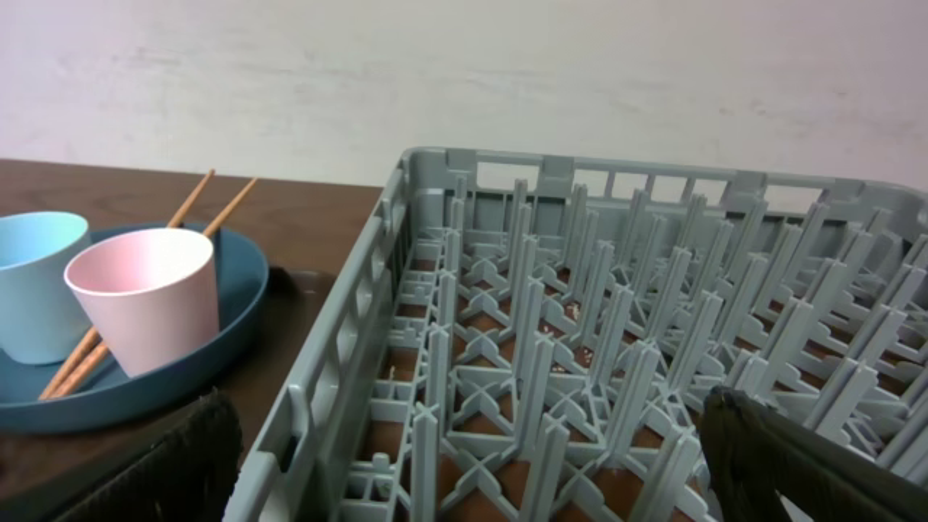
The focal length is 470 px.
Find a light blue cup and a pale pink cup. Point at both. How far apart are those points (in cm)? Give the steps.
Light blue cup: at (44, 237), depth ≈ 31.4 cm
Pale pink cup: at (139, 277), depth ≈ 30.4 cm
Difference in the image plane ≈ 7.7 cm
Depth difference = 31.4 - 30.4 = 1.0 cm
Straight-line distance = √(difference in the image plane² + depth difference²) = √(7.7² + 1.0²) = 7.8 cm
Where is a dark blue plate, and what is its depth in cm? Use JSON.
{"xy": [113, 398], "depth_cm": 24.9}
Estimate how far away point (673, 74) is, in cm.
53.1
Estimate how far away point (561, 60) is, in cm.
53.0
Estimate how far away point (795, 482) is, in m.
0.064
